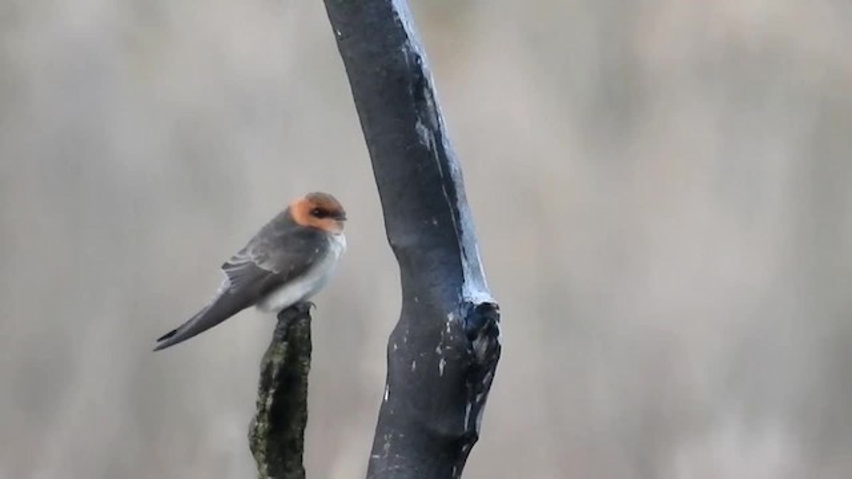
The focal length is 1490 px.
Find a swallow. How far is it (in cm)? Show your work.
Pixel: (276, 265)
Edge pixels: (155, 350), (344, 210)
Size in pixels = √((344 − 155)² + (350 − 210)²) = 235 px
Actual size ≈ 11.8 cm
Depth = focal length × actual size / size in pixels = 1490 × 11.8 / 235 = 74.8 cm
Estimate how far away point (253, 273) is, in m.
0.74
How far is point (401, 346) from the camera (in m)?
0.56
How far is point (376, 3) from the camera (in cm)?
53.8
